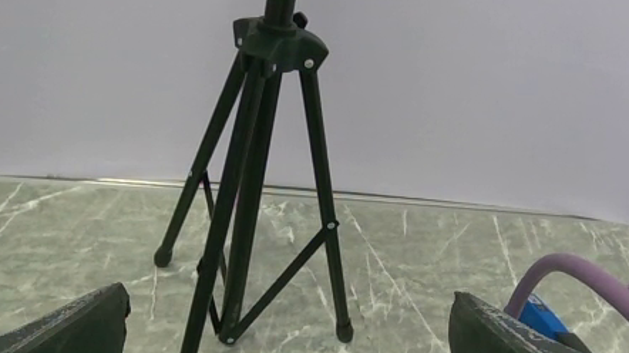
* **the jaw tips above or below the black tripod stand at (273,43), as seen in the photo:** below
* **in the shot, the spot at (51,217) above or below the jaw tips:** above
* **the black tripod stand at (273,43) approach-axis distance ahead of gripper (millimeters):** 240
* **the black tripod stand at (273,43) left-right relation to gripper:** left
